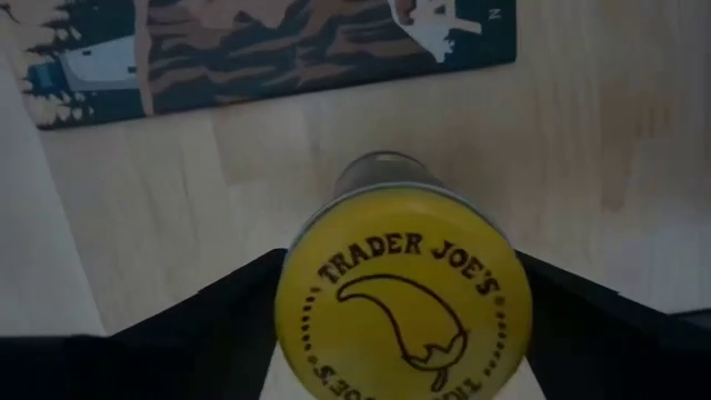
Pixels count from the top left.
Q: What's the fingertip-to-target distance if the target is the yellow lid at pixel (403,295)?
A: approx. 4.2 cm
